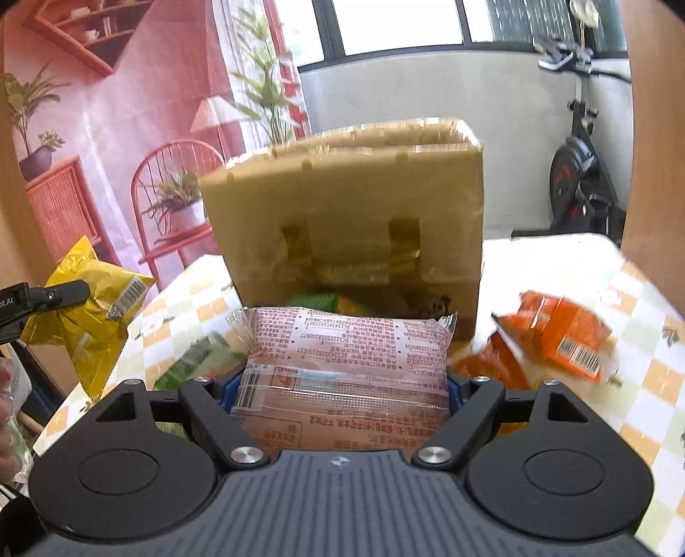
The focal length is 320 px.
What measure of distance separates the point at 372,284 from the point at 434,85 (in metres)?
1.437

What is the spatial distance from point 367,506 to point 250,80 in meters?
1.389

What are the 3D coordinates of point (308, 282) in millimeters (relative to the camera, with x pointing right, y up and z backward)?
(-35, 2, -338)

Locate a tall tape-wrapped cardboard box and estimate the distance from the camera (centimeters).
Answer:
(347, 214), 28.4 centimeters

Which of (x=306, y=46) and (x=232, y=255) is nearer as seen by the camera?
(x=232, y=255)

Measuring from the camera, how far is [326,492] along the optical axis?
0.046 meters

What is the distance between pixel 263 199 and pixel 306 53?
1.665m

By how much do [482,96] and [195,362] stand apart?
1623 mm

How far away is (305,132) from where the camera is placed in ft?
4.418

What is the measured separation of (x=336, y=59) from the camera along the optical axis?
141.4cm

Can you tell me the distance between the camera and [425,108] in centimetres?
136.5

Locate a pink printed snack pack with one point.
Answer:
(347, 364)

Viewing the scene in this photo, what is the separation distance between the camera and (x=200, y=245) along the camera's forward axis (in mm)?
1103

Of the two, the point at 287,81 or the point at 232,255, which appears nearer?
the point at 232,255

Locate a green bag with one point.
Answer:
(193, 364)

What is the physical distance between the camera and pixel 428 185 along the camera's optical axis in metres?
0.250

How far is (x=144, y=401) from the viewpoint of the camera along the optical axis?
2.77 inches

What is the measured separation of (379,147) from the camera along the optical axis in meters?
0.414

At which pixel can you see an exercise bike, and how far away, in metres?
(587, 172), 0.888 metres

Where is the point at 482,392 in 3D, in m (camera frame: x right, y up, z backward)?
(0.040, -0.030, -0.080)

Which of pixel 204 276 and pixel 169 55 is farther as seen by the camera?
pixel 169 55
